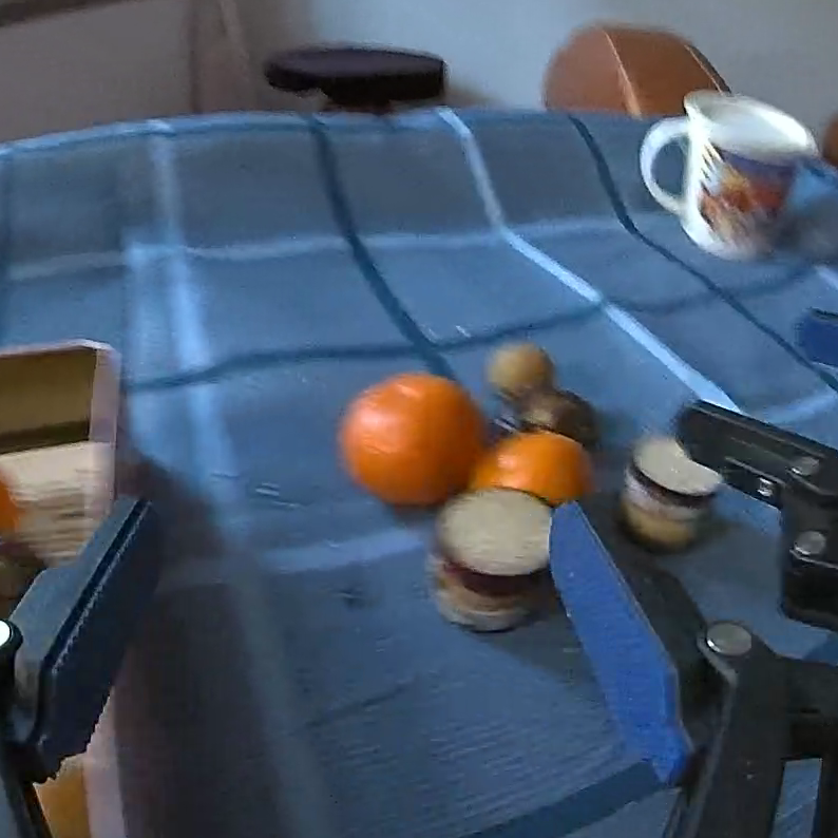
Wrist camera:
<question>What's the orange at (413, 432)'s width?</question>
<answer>4.6 cm</answer>
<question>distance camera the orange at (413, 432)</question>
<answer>20.0 cm</answer>
